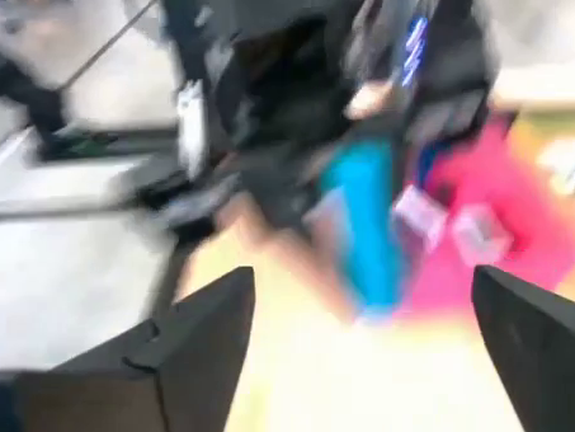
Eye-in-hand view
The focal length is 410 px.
The z-distance from the camera to the teal block at (362, 235) is 163 millimetres.
The spot at (453, 98) and the teal block at (362, 235) sit about 93 millimetres from each other.
The straight-line distance between the spot at (419, 408) and the spot at (554, 38) is 3701 millimetres.
